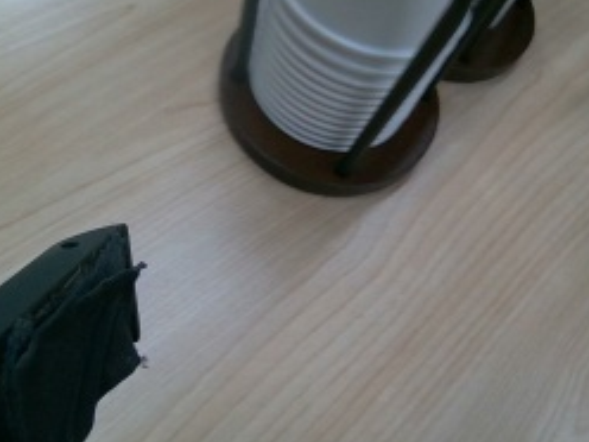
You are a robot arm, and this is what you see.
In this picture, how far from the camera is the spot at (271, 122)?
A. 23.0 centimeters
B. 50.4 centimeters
A. 23.0 centimeters
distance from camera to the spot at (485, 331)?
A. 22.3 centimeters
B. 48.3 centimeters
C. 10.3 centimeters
A. 22.3 centimeters
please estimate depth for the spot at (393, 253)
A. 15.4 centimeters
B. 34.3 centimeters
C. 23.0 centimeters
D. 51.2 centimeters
C. 23.0 centimeters
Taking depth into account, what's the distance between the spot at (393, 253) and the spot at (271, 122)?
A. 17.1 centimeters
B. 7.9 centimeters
B. 7.9 centimeters
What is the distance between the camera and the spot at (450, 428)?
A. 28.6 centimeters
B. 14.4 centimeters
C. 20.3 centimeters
C. 20.3 centimeters
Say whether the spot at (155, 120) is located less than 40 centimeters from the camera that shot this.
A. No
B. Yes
B. Yes
